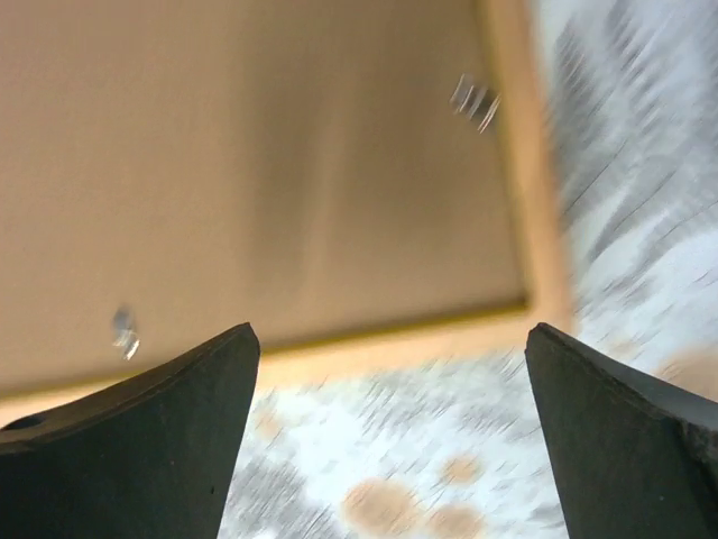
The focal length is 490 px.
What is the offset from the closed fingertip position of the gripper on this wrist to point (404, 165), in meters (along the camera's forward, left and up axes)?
(0.054, -0.009, 0.063)

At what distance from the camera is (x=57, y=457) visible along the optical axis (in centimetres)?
6.5

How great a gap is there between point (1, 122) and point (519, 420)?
10.70 inches

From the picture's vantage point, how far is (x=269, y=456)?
265mm

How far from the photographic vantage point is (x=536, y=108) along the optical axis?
187mm

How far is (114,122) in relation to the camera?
21.2 cm

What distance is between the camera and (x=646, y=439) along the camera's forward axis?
7.5 cm

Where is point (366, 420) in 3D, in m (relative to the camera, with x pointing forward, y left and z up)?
(0.248, -0.004, -0.077)

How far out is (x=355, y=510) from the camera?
269 millimetres

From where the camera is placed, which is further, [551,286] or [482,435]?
[482,435]

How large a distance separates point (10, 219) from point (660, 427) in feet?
0.890

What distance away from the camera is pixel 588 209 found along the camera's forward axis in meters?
0.196

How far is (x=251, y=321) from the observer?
239 millimetres

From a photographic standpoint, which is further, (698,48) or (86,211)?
(86,211)

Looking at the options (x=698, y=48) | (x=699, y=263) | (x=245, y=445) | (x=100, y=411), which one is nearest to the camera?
(x=100, y=411)

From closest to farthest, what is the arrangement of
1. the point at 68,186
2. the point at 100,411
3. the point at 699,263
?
the point at 100,411 → the point at 699,263 → the point at 68,186

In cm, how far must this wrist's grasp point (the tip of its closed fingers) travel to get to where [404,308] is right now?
7.6

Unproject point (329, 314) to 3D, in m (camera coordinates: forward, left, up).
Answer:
(0.231, 0.014, -0.021)

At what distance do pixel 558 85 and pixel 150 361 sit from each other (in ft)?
0.752

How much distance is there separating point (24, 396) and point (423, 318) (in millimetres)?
220

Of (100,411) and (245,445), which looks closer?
(100,411)

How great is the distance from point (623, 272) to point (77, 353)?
0.270 metres

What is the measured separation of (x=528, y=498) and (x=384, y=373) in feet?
0.344

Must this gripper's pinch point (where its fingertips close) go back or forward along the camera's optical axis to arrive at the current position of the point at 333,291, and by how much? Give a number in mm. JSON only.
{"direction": "forward", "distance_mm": 78}

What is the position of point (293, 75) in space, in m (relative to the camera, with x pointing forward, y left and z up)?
(0.196, 0.026, 0.077)

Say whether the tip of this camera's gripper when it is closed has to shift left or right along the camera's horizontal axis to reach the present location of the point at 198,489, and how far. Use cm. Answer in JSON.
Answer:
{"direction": "left", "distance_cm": 4.5}

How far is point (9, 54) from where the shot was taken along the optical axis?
0.209m
